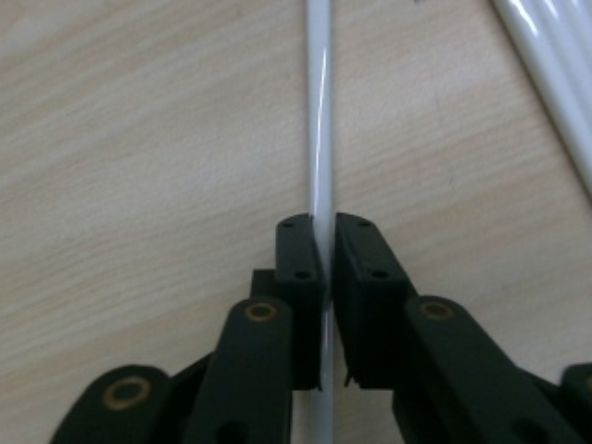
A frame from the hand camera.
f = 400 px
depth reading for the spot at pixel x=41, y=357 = 11 centimeters
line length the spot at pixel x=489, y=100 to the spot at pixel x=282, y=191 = 6 centimeters
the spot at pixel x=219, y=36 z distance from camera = 12 centimeters
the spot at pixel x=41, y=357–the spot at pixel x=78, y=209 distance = 4 centimeters
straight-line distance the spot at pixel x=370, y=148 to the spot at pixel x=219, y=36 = 6 centimeters
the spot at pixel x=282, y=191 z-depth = 11 centimeters
